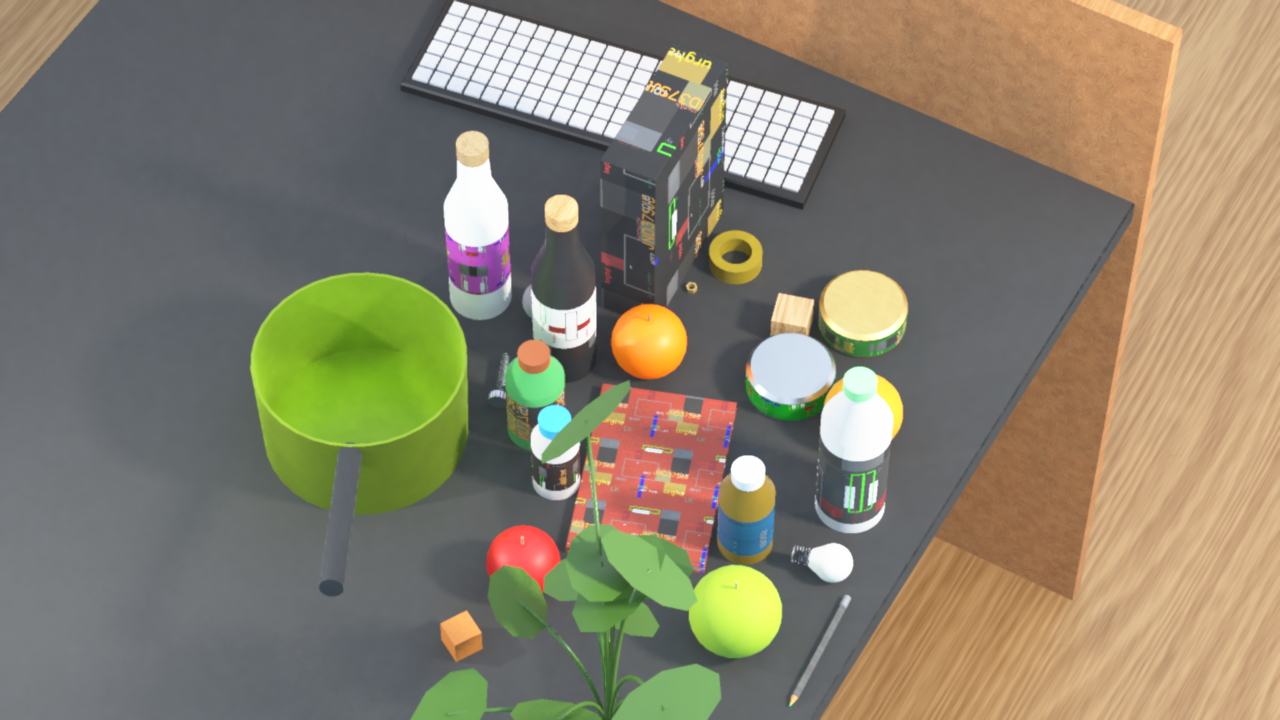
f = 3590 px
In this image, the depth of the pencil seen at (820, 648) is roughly eleven feet.
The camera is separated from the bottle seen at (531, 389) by eleven feet.
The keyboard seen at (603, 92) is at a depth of twelve feet.
